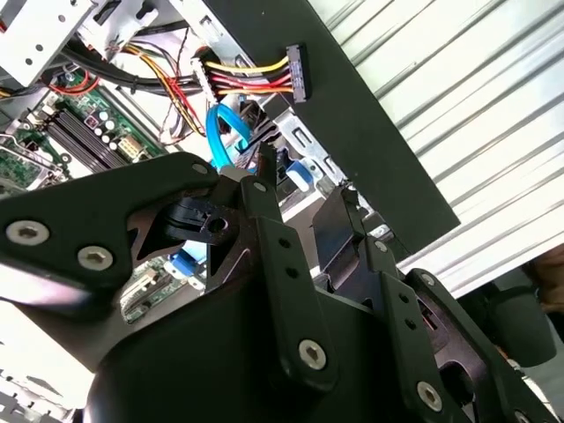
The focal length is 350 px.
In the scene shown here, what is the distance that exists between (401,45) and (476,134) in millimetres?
124

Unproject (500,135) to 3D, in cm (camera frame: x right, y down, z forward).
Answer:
(22.8, -7.7, 35.9)

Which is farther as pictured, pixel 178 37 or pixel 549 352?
pixel 549 352

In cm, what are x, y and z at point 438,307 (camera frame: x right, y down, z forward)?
(5.0, 3.1, 10.9)

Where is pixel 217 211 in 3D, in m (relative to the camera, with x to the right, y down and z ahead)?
(-0.019, 0.001, 0.106)

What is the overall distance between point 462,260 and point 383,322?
408mm

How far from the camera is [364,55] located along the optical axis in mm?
323

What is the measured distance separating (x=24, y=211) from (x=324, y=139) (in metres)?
0.144

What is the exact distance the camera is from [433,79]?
0.333 meters

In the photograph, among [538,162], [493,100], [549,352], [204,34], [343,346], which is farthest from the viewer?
[549,352]

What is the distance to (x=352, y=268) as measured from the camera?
120 mm

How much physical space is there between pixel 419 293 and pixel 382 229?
0.104 metres

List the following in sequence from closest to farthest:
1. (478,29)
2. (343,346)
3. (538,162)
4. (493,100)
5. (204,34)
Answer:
(343,346), (204,34), (478,29), (493,100), (538,162)

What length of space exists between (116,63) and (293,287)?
33.1 centimetres

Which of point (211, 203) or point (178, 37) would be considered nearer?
point (211, 203)

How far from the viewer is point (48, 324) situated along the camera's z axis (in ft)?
0.200

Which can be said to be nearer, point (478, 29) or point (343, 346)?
point (343, 346)

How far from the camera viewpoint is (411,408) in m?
0.064

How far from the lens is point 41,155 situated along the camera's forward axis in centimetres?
35.4

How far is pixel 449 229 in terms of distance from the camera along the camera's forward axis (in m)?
0.210

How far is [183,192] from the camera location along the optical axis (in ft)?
0.317

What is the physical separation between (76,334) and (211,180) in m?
0.056

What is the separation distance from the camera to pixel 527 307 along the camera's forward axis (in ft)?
1.995
